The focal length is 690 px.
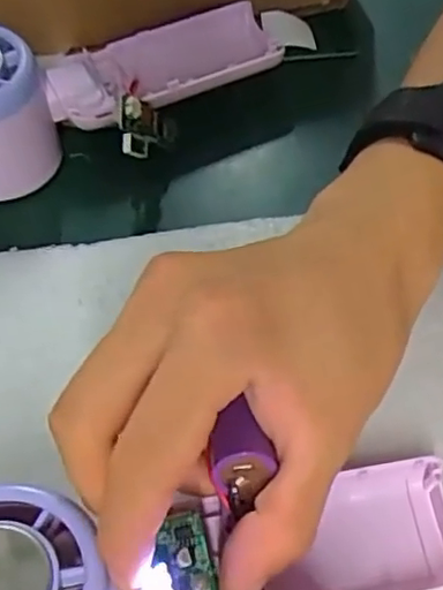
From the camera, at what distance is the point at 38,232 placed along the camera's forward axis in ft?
1.065

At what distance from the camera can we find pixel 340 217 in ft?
0.730

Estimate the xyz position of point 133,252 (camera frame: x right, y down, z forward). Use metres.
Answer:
(-0.035, -0.017, 0.294)

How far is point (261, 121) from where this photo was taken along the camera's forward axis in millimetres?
343

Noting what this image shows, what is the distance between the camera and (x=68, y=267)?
29.7 cm

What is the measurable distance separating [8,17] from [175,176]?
0.120 metres

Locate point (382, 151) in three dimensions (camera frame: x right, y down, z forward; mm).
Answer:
(58, -51, 245)

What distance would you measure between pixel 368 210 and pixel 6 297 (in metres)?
0.153

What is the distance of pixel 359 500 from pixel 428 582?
0.113ft

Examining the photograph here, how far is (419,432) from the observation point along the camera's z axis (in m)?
0.244

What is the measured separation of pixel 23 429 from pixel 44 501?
78 mm

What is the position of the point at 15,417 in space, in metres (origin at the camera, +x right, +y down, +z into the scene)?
(-0.076, 0.047, 0.269)

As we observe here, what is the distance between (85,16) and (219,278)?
9.43 inches

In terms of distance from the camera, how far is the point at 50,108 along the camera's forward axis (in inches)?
12.87

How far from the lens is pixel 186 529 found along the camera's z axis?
0.197 m

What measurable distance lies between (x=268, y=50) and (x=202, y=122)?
47 millimetres

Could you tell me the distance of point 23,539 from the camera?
0.186 m

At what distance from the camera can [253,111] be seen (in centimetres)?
34.5
